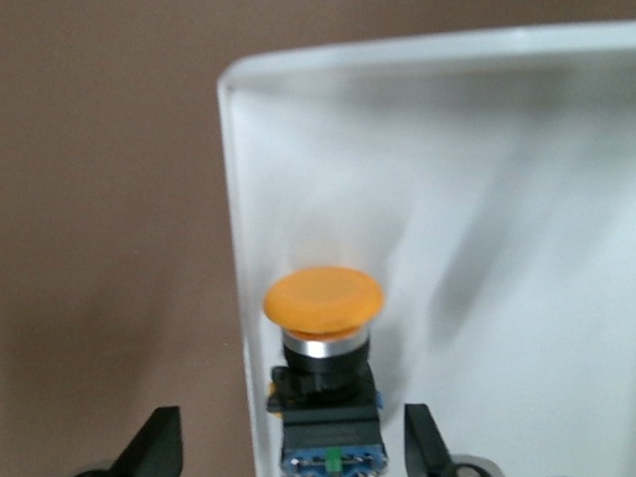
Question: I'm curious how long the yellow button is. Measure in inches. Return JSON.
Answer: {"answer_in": 1.6}

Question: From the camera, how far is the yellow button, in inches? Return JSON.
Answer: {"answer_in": 6.3}

